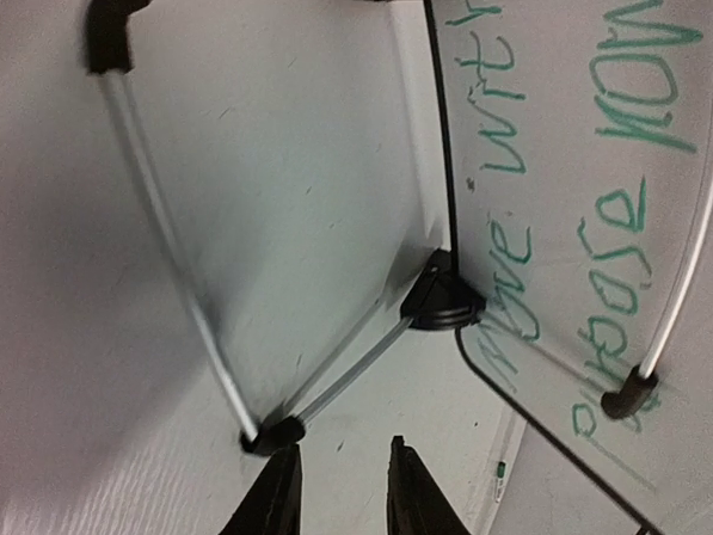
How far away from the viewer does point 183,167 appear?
0.105m

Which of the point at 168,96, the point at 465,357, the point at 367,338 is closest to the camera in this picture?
the point at 168,96

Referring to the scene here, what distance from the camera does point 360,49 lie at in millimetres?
166

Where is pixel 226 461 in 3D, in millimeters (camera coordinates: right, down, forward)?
(-46, 69, 129)

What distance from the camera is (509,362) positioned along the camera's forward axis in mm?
200

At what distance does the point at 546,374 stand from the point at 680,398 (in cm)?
7.1

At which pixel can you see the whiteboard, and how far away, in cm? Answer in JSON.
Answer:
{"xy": [563, 73], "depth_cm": 11.4}

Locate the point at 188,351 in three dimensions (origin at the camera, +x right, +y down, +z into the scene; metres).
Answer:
(-0.050, 0.025, 0.113)

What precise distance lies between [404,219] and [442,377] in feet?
0.463

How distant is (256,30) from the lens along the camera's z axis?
117 millimetres

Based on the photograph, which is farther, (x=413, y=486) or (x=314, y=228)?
(x=314, y=228)

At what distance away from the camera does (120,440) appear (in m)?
0.095

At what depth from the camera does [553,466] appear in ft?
2.466

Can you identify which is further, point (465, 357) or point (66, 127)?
point (465, 357)

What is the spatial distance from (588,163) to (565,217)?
2.5 cm

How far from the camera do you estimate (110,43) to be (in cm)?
7.6

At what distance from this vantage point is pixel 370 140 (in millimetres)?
181

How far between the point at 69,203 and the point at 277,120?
0.249 ft
